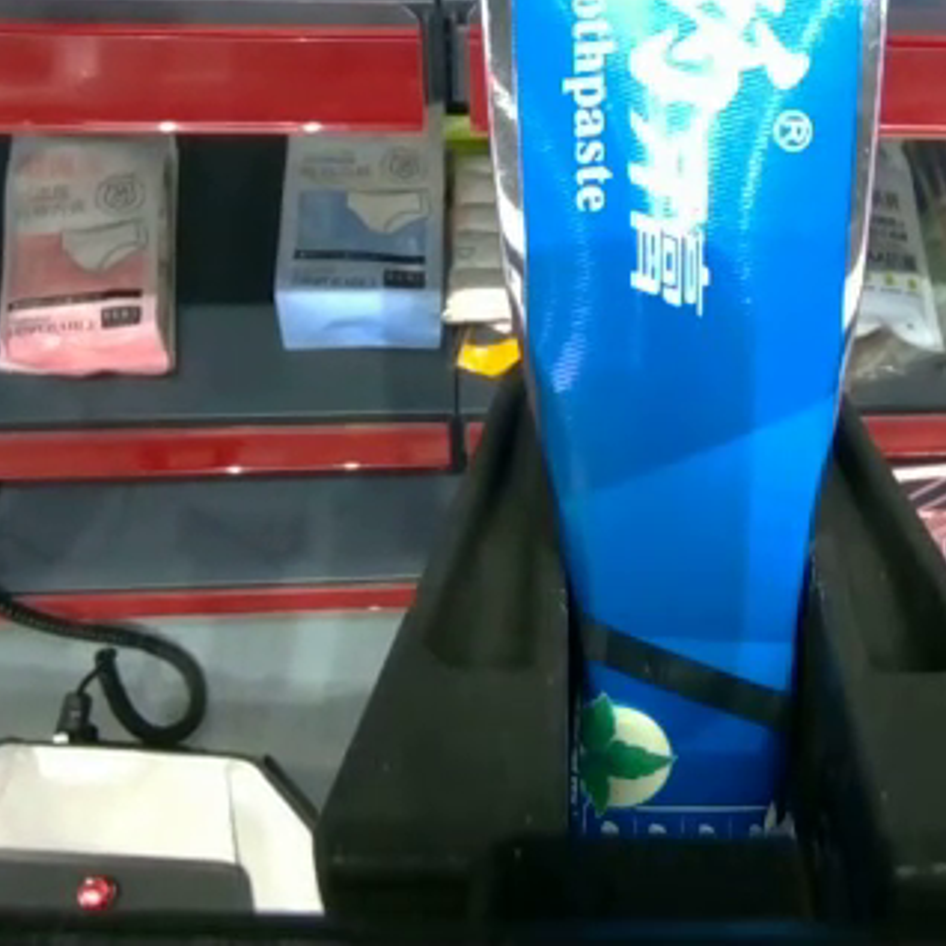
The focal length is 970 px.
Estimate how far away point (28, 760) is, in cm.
93.3
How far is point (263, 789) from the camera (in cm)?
94.7
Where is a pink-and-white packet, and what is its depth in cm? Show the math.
Position in the image: (84, 322)
Endpoints: (3, 253), (170, 257)
Apparent size = sqrt((170 - 3)^2 + (257 - 253)^2) = 167 px
Real size: about 11.9 cm
Depth = focal length * real size / apparent size = 970 * 11.9 / 167 = 69.1 cm
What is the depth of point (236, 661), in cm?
112.3
